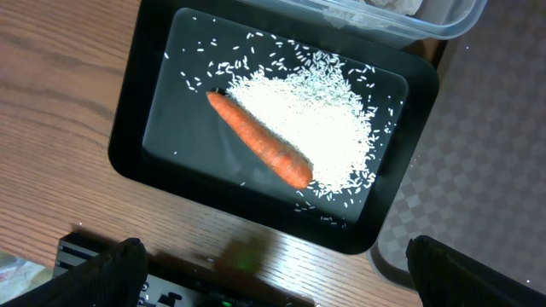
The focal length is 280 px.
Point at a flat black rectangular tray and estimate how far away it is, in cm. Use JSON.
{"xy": [171, 128], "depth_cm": 29.9}
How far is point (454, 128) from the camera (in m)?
0.269
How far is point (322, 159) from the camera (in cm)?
28.7
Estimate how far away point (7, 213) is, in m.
0.336
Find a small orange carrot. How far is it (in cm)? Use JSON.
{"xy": [259, 153], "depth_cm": 27.3}
